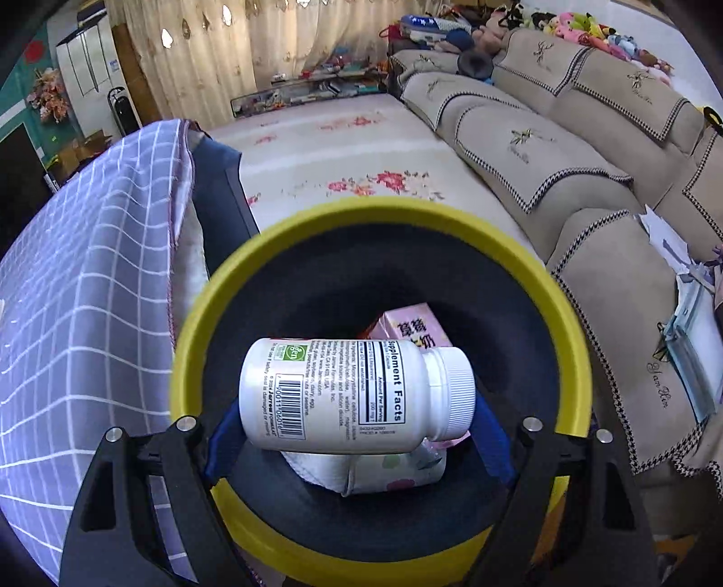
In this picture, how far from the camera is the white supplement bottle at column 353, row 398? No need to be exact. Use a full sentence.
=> By my estimate, the white supplement bottle at column 353, row 398 is 8 centimeters from the camera.
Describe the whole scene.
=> A gripper holds a white bottle above a round black bin with a yellow rim, which has a pink carton and a white item inside. Beige sofas with stuffed toys along the top stand on the right, and a blue-grey checked cloth is on the left. Behind them are a pale surface with a red floral pattern and cream curtains.
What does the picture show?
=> A gripper holds a white supplement bottle over a black bin with a yellow rim in a living room.
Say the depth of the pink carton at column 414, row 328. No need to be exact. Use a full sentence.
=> From where the picture was taken, the pink carton at column 414, row 328 is about 23 centimeters away.
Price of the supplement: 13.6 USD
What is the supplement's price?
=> The supplement costs 13.6 USD.
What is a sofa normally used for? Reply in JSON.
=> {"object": "sofa", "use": "sitting and relaxing"}
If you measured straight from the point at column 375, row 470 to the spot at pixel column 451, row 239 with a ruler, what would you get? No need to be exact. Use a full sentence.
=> The Euclidean distance from the point at column 375, row 470 to the spot at pixel column 451, row 239 measures 18 centimeters.
